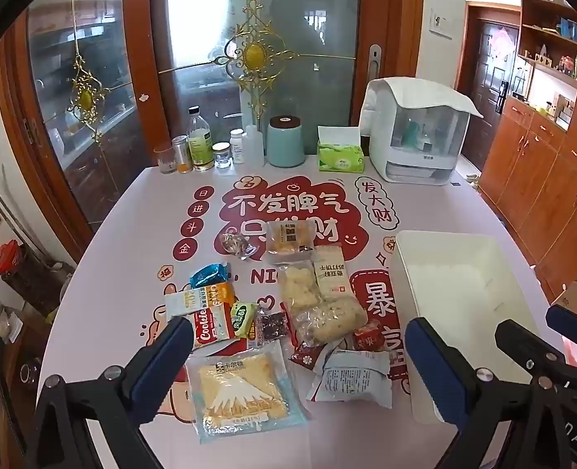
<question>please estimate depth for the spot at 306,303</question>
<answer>37.8 centimeters</answer>
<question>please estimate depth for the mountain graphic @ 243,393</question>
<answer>27.6 centimeters</answer>
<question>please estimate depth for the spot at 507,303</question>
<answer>32.6 centimeters</answer>
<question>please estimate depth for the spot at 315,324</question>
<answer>33.9 centimeters</answer>
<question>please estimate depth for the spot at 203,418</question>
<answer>24.7 centimeters</answer>
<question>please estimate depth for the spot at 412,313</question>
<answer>31.0 centimeters</answer>
